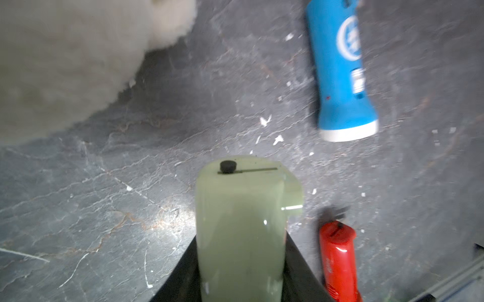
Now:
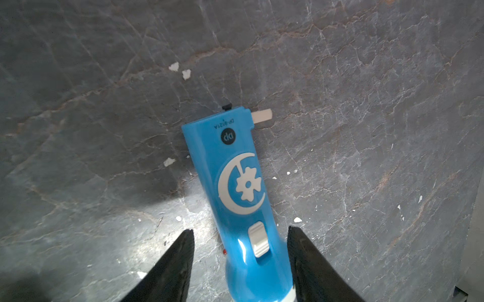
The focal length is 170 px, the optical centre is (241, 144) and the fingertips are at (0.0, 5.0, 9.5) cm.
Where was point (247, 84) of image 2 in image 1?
out of view
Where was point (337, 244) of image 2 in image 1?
[385, 148]
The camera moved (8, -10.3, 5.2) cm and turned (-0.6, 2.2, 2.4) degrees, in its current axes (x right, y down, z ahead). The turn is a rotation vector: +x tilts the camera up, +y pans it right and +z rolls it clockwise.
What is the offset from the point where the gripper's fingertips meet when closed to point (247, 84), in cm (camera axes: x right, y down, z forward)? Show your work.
Same point in image 1: out of view, so can't triangulate
Depth ~ 11.1 cm
Right of the camera ~ 0.4 cm
Down from the camera ~ -3.7 cm
From the fingertips = (right, down, depth) - fingertips = (0.4, -3.7, 11.1) - (0.0, 5.0, 9.5) = (0.4, -8.7, 1.6) cm
Between the fingers? no
